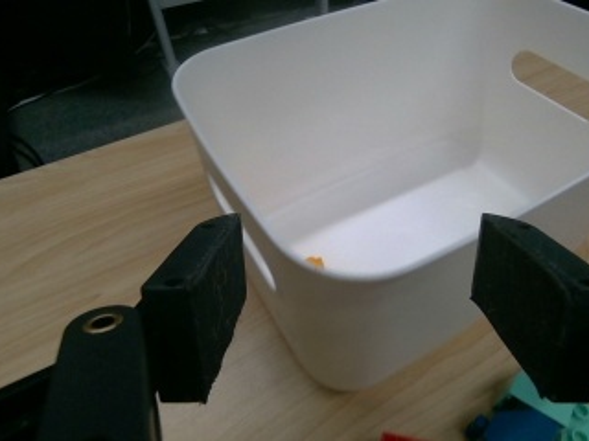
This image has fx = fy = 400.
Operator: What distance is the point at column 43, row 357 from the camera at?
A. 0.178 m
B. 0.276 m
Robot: B
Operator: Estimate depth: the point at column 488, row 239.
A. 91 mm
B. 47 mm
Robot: A
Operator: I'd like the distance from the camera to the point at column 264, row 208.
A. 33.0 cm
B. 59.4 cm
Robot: A
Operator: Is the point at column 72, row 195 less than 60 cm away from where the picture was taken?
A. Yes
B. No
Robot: A
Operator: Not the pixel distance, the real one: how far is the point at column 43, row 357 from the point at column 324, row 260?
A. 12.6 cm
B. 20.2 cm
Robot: B
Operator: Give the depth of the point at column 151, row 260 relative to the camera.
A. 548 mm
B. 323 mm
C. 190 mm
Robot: B
